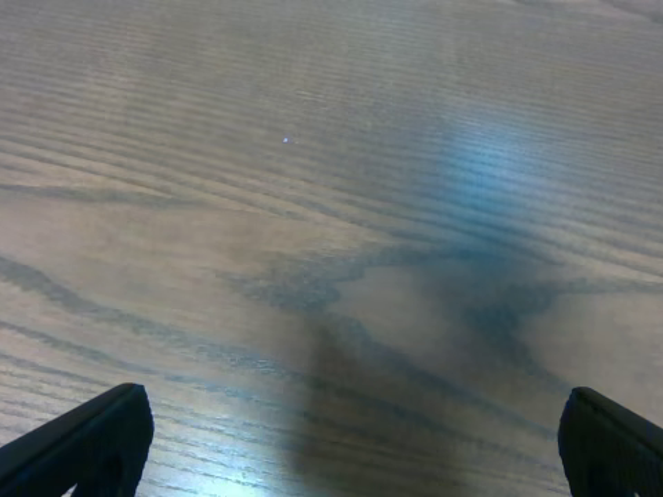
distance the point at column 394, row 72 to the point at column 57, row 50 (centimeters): 21
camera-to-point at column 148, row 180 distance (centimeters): 25
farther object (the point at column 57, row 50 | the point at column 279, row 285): point at column 57, row 50
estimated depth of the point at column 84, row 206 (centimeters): 24
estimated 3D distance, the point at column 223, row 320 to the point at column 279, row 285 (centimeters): 3
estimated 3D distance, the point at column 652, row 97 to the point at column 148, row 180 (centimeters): 29
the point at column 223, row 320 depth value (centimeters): 22
